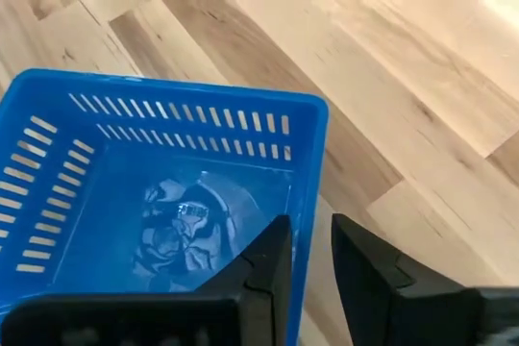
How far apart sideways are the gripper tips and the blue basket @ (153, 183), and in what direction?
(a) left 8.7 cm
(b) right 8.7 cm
a
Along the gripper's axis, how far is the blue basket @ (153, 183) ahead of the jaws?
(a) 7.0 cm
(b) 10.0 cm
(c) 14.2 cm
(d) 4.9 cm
a
